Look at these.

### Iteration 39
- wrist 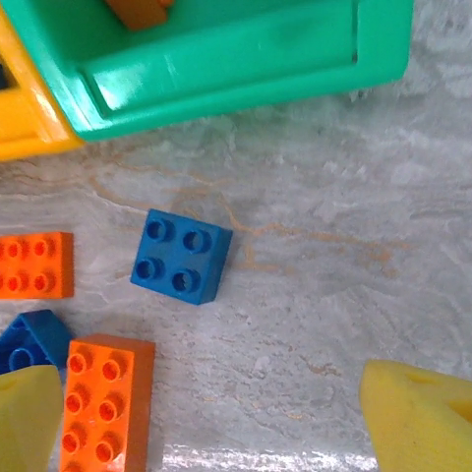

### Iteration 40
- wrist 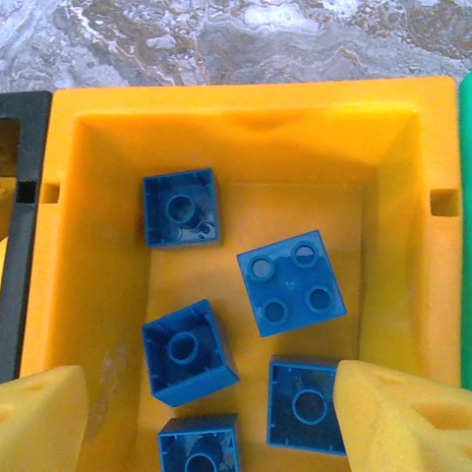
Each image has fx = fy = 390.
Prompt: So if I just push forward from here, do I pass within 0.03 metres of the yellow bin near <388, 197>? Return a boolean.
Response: false

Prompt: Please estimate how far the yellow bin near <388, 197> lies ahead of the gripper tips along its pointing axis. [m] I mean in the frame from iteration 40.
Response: Estimated 0.054 metres.

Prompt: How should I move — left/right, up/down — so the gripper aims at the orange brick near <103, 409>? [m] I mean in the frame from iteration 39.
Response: 0.043 metres to the left and 0.057 metres down, then it's aligned.

